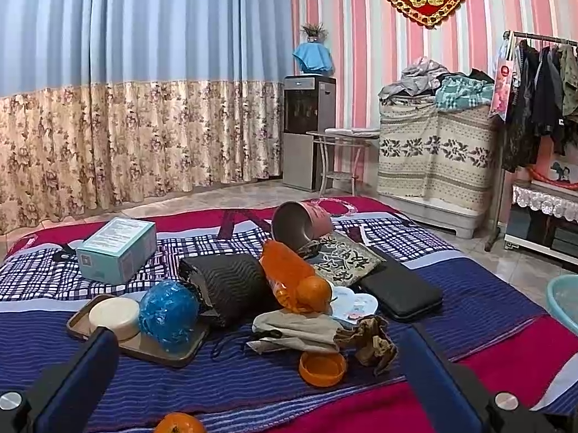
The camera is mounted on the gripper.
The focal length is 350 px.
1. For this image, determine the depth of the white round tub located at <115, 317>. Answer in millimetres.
around 322 mm
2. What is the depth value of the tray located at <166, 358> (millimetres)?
around 286 mm
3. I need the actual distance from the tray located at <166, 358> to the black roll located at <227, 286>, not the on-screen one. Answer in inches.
around 3.6 in
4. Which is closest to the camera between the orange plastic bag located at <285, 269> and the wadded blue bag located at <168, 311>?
the wadded blue bag
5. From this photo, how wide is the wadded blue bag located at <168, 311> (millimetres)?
around 56 mm
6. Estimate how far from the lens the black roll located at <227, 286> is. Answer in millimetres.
around 334 mm
